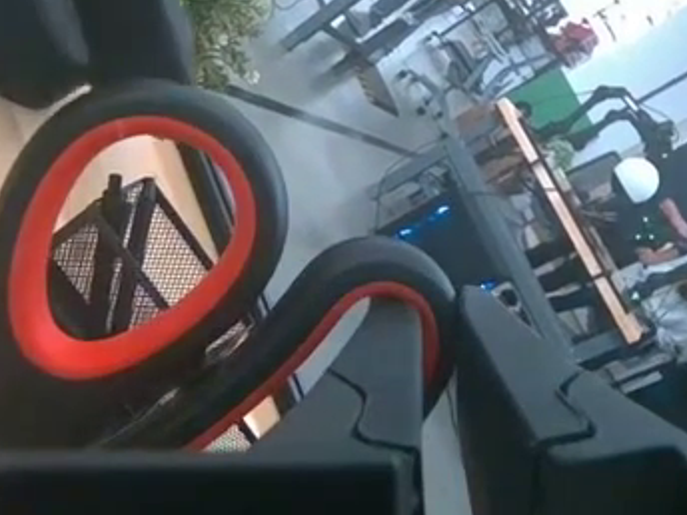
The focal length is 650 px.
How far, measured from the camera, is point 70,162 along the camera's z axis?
3.49 inches

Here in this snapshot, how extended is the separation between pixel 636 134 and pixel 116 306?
3481mm

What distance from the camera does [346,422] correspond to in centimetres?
6.4

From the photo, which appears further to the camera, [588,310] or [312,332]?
[588,310]

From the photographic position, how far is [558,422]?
64mm

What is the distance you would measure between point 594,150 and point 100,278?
11.086ft

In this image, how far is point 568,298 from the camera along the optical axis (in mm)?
3010

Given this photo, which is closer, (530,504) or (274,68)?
(530,504)

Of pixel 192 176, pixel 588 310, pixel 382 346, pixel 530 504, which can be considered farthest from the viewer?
pixel 588 310

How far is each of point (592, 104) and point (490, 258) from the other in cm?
121.9

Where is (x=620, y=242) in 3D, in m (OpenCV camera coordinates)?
(1.311, -0.073, 3.033)

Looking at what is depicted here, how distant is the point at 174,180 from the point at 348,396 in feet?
1.69

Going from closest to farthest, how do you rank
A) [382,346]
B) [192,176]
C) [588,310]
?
1. [382,346]
2. [192,176]
3. [588,310]

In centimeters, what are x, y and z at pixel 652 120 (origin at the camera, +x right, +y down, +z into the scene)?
(161.3, -71.5, 329.9)

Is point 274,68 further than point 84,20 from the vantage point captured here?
Yes

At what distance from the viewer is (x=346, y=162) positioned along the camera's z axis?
11.120 ft

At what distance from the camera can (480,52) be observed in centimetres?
402.6

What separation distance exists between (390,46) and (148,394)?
4017mm

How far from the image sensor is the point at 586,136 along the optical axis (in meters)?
3.38

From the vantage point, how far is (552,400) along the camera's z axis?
6.9 centimetres

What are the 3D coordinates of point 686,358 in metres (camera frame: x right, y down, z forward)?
(1.625, 0.476, 3.055)

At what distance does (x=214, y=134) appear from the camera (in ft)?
0.30

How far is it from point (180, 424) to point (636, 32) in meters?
4.27
